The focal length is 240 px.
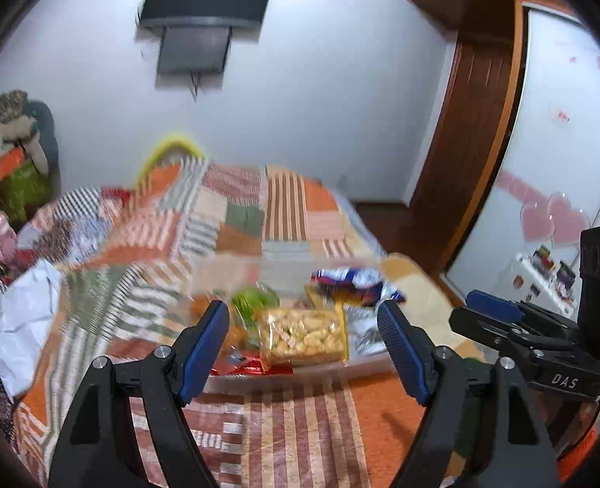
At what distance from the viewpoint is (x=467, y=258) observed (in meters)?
1.16

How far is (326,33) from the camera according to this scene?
1107mm

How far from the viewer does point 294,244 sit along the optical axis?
616mm

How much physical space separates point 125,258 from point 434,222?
89.47 inches

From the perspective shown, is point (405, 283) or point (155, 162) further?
point (155, 162)

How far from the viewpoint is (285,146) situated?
1550 mm

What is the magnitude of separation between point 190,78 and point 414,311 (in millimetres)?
1491

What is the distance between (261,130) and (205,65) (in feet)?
1.90

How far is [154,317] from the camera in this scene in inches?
10.54

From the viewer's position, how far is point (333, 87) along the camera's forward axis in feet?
4.54

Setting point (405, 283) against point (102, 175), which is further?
point (102, 175)

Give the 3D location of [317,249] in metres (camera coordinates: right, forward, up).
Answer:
(0.043, 0.606, -0.013)

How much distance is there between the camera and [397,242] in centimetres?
182.9

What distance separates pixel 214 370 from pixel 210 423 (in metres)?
0.08

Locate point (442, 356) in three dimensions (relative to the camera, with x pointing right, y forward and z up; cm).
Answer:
(5.1, 6.9, -4.1)

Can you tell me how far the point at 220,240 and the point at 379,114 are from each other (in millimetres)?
1709

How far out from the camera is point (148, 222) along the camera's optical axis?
0.48 m

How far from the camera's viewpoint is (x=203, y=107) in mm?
1172

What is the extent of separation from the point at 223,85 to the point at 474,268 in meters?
1.80

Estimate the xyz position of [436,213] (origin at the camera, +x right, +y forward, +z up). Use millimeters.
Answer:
(1254, 1959, 279)

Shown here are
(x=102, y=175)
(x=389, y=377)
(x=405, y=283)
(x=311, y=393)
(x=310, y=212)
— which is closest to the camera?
(x=311, y=393)

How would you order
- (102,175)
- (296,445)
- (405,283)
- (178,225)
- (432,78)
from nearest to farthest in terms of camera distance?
(296,445)
(405,283)
(178,225)
(102,175)
(432,78)

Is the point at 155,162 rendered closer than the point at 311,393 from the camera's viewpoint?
No
